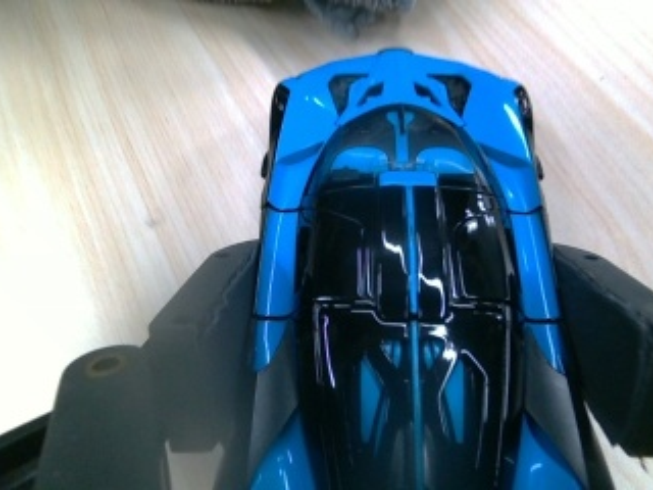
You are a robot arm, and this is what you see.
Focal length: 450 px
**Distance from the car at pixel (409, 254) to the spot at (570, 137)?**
8.8 cm

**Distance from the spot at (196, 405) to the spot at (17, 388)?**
8.3 cm

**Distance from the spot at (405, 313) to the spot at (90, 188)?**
11.4 cm

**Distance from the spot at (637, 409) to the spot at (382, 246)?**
4.6 cm

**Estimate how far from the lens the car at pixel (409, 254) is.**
7.6 cm

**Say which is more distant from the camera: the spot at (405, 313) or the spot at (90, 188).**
The spot at (90, 188)

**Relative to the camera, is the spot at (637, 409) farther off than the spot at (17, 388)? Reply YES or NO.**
NO

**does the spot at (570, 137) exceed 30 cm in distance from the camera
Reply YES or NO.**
NO

